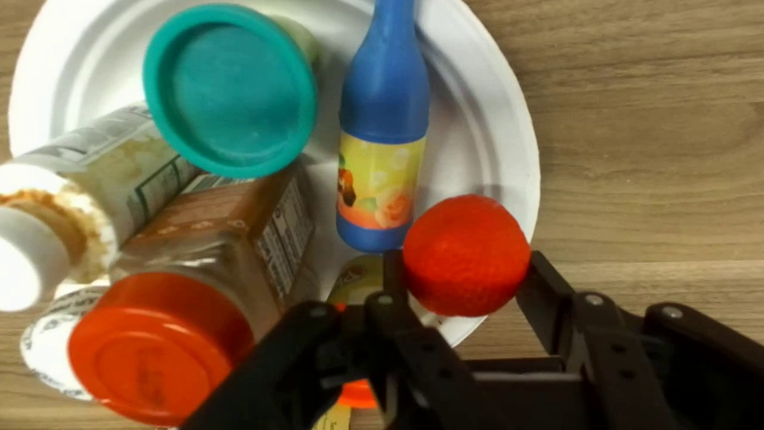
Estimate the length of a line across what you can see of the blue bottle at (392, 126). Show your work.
True span ≈ 3.1 cm
Edge pixels: (340, 123), (427, 128)
Span in pixels = sqrt((427 - 340)^2 + (128 - 123)^2) = 87 px
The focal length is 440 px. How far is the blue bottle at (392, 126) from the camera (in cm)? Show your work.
Depth = focal length * true span / span in pixels = 440 * 3.1 / 87 = 15.7 cm
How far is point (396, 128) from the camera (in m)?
0.15
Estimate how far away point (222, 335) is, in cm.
11.3
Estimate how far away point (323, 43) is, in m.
0.17
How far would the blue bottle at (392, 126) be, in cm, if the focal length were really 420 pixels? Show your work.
Depth = focal length * true span / span in pixels = 420 * 3.1 / 87 = 15.0 cm
